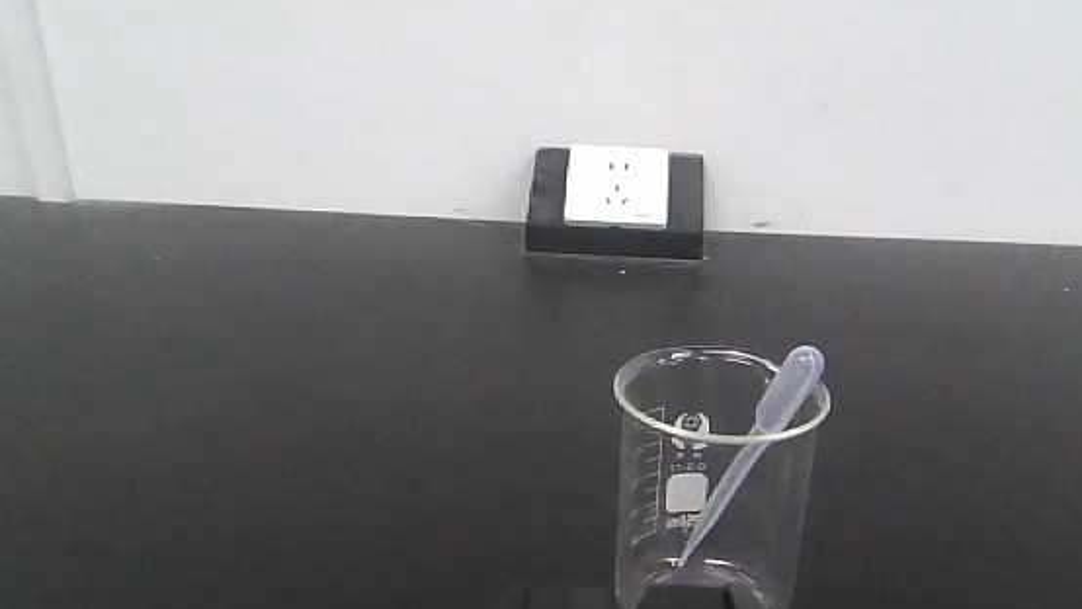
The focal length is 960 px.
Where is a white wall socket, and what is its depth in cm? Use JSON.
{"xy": [614, 186], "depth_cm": 80.1}
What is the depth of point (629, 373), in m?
0.351
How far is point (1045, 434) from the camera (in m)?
0.528
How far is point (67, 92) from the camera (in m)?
0.830
